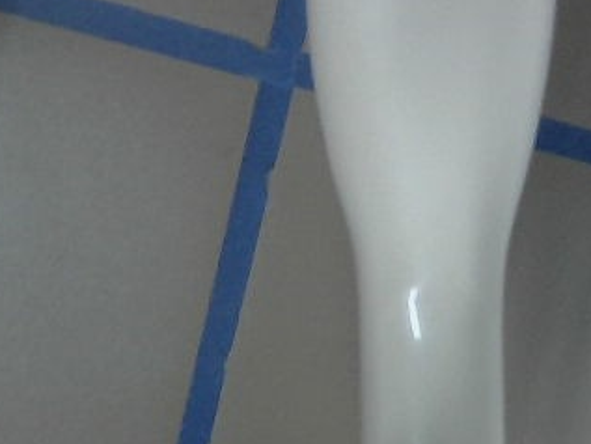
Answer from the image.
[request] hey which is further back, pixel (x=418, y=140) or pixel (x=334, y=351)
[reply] Pixel (x=334, y=351).
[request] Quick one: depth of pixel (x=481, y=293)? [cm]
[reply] Around 13.1 centimeters.
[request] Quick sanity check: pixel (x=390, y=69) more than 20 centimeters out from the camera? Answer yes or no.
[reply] No.
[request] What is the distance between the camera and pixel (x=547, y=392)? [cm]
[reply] Around 28.0 centimeters.
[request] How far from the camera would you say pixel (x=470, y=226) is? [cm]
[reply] Around 13.1 centimeters.
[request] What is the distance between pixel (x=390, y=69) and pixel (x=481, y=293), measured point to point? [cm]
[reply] Around 3.7 centimeters.
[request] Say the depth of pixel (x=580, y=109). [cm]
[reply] Around 26.4 centimeters.
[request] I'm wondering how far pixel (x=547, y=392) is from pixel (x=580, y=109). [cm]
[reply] Around 9.3 centimeters.
